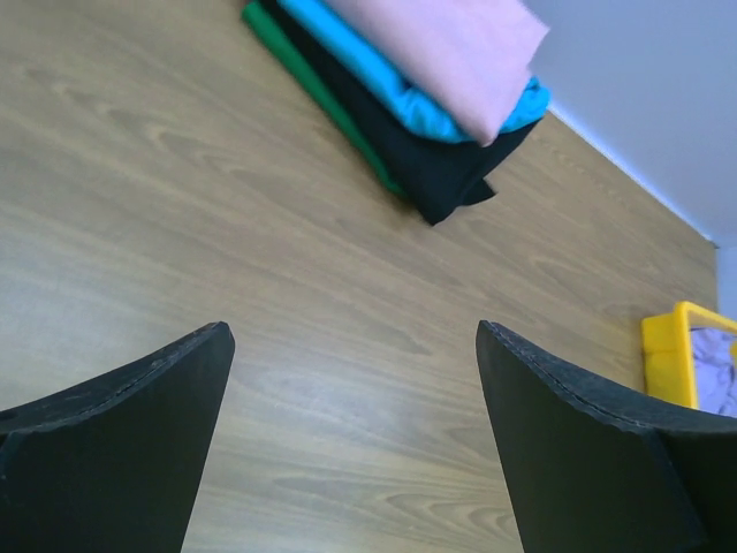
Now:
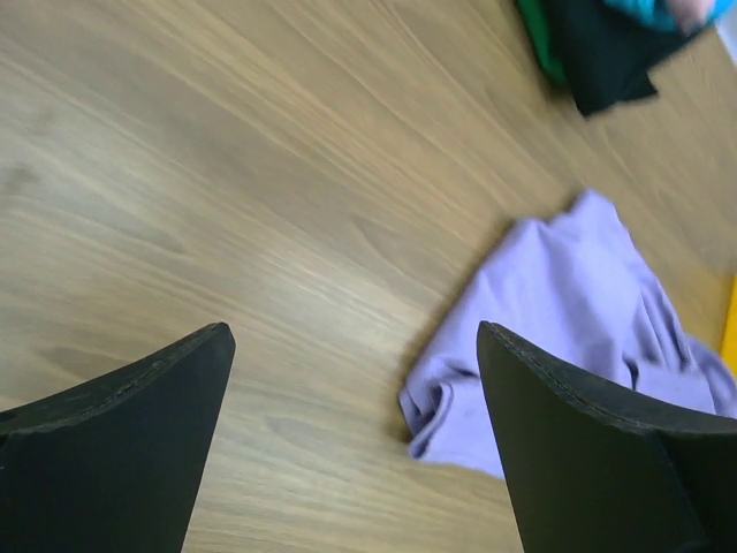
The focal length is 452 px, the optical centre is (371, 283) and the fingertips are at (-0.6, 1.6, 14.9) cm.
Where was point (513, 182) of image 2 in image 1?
[379, 292]
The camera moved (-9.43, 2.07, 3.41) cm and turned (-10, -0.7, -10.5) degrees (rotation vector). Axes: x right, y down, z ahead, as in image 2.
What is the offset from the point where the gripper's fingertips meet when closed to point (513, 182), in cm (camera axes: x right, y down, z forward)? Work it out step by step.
Match in image 1: (379, 292)
Lens distortion: small
Without the rotation = (379, 292) rotated by (10, 0.7, 10.5) degrees = (390, 215)
Parallax in x = 390 - 513 = -123 px
Pixels from centre = 390 - 371 = 19 px
Depth = (focal length * move right - pixels from centre * move ahead) / parallax = (452 * (-9.43) - 19 * 3.41) / (-123) = (-4262.36 - 64.79) / (-123) = -4327.15 / (-123) = 35.2 cm
Right of the camera = (x - centre x) * depth / focal length = (513 - 371) * 35.2 / 452 = 11.1 cm
Down from the camera = (y - centre y) * depth / focal length = (182 - 283) * 35.2 / 452 = -7.9 cm
Offset = (right, down, depth) - fingertips = (11.1, -7.9, 35.2) - (-0.6, 1.6, 14.9) = (11.7, -9.5, 20.3) cm
Between the fingers? no
